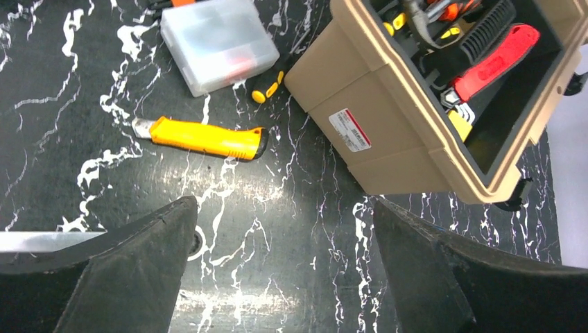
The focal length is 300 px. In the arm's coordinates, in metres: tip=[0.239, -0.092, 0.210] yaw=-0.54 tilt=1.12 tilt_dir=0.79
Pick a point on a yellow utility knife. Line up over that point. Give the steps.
Yellow utility knife: at (205, 137)
Going straight down, the gripper lands at: (205, 217)
Error right in the picture ≈ -0.008 m
Error up in the picture ≈ 0.084 m
Picture right, in the arm's axes = (cos(yaw), sin(yaw)) = (cos(-0.54), sin(-0.54)) = (0.858, -0.514)
Picture up, in the arm's axes = (-sin(yaw), cos(yaw)) = (0.514, 0.858)
Move = error right · picture right + error up · picture up = -0.008 · (0.858, -0.514) + 0.084 · (0.514, 0.858) = (0.036, 0.076) m
New position = tip + move = (0.239, -0.092) + (0.036, 0.076) = (0.275, -0.016) m
Length of the move = √(0.036² + 0.076²) = 0.084 m
Lined up before the move (within 0.02 m)? 0.084 ≥ 0.02, so no
